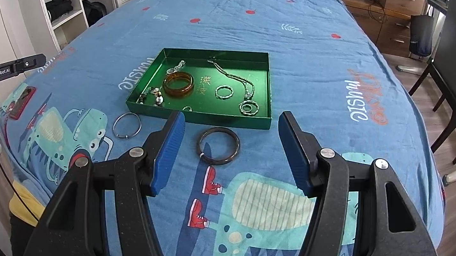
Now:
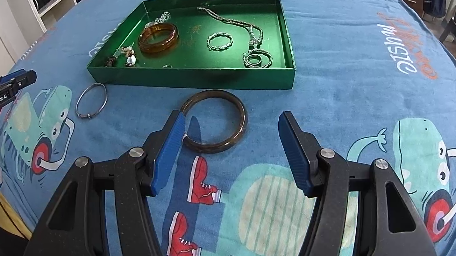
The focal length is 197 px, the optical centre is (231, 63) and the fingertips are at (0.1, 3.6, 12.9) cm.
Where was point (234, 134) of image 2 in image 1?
[231, 154]
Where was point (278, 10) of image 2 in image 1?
[267, 69]
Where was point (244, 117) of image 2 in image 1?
[238, 145]
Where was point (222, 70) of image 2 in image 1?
[225, 115]
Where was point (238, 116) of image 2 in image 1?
[234, 144]
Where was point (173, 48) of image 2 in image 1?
[190, 93]
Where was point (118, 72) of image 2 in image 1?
[148, 107]
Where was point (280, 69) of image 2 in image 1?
[262, 118]
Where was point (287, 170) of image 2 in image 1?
[262, 177]
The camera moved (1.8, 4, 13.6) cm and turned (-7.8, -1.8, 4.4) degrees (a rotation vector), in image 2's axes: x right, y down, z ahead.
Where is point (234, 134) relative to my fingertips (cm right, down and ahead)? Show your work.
In image 1: (231, 154)
Lens distortion: too large to triangulate
Estimated depth ~ 18.6 cm
Right of the camera ~ 0.2 cm
Down from the camera ~ 7.1 cm
Offset = (right, down, depth) - fingertips = (0.2, 7.1, 18.6) - (0.1, 3.6, 12.9) = (0.1, 3.5, 5.7) cm
Would the fingertips close on that exact spot? no
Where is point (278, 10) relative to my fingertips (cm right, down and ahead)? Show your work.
In image 1: (267, 69)
Lens distortion: too large to triangulate
Estimated depth ~ 34.2 cm
Right of the camera ~ 8.6 cm
Down from the camera ~ -9.7 cm
Offset = (right, down, depth) - fingertips = (8.6, -9.7, 34.2) - (0.1, 3.6, 12.9) = (8.5, -13.3, 21.3) cm
Would the fingertips close on that exact spot? no
